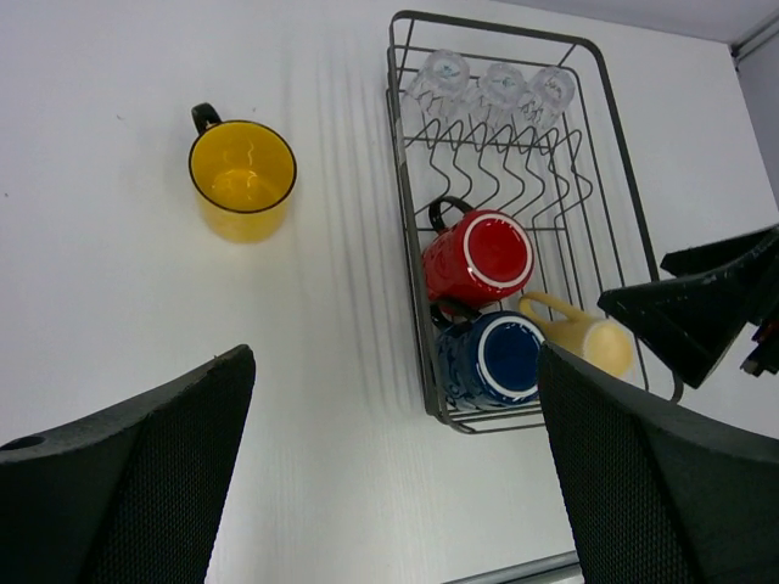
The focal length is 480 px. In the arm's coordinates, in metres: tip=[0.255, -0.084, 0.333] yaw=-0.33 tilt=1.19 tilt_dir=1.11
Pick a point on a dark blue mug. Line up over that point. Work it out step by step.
Dark blue mug: at (488, 353)
Where the gripper would land: (292, 411)
Gap right in the picture: about 0.149 m
Gap up in the picture: about 0.043 m
Picture right, in the arm's axes = (cos(yaw), sin(yaw)) = (cos(-0.33), sin(-0.33)) = (0.946, -0.324)
Picture up, in the arm's axes = (-sin(yaw), cos(yaw)) = (0.324, 0.946)
Move = gap right * picture right + gap up * picture up = 0.149 * (0.946, -0.324) + 0.043 * (0.324, 0.946) = (0.155, -0.008) m
Target = tip + move = (0.255, -0.084) + (0.155, -0.008) = (0.410, -0.092) m
Distance to move = sqrt(0.155^2 + (-0.008)^2) = 0.155 m
Already lined up (within 0.02 m)? 0.155 >= 0.02, so no
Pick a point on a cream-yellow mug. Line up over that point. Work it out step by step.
Cream-yellow mug: at (597, 340)
Where the gripper would land: (292, 411)
Gap right in the picture: about 0.246 m
Gap up in the picture: about 0.056 m
Picture right, in the arm's axes = (cos(yaw), sin(yaw)) = (cos(-0.33), sin(-0.33)) = (0.946, -0.324)
Picture up, in the arm's axes = (-sin(yaw), cos(yaw)) = (0.324, 0.946)
Move = gap right * picture right + gap up * picture up = 0.246 * (0.946, -0.324) + 0.056 * (0.324, 0.946) = (0.251, -0.027) m
Target = tip + move = (0.255, -0.084) + (0.251, -0.027) = (0.506, -0.111) m
Distance to move = sqrt(0.251^2 + (-0.027)^2) = 0.252 m
Already lined up (within 0.02 m)? 0.252 >= 0.02, so no
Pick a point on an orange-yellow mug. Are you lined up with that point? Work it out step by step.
Orange-yellow mug: at (241, 163)
Where the gripper would land: (292, 411)
Gap right in the picture: about -0.065 m
Gap up in the picture: about 0.232 m
Picture right, in the arm's axes = (cos(yaw), sin(yaw)) = (cos(-0.33), sin(-0.33)) = (0.946, -0.324)
Picture up, in the arm's axes = (-sin(yaw), cos(yaw)) = (0.324, 0.946)
Move = gap right * picture right + gap up * picture up = -0.065 * (0.946, -0.324) + 0.232 * (0.324, 0.946) = (0.014, 0.241) m
Target = tip + move = (0.255, -0.084) + (0.014, 0.241) = (0.269, 0.157) m
Distance to move = sqrt(0.014^2 + 0.241^2) = 0.241 m
Lined up (within 0.02 m)? 0.241 >= 0.02, so no
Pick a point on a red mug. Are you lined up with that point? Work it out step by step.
Red mug: at (477, 262)
Where the gripper would land: (292, 411)
Gap right in the picture: about 0.141 m
Gap up in the picture: about 0.121 m
Picture right, in the arm's axes = (cos(yaw), sin(yaw)) = (cos(-0.33), sin(-0.33)) = (0.946, -0.324)
Picture up, in the arm's axes = (-sin(yaw), cos(yaw)) = (0.324, 0.946)
Move = gap right * picture right + gap up * picture up = 0.141 * (0.946, -0.324) + 0.121 * (0.324, 0.946) = (0.173, 0.069) m
Target = tip + move = (0.255, -0.084) + (0.173, 0.069) = (0.428, -0.015) m
Distance to move = sqrt(0.173^2 + 0.069^2) = 0.186 m
Lined up (within 0.02 m)? 0.186 >= 0.02, so no
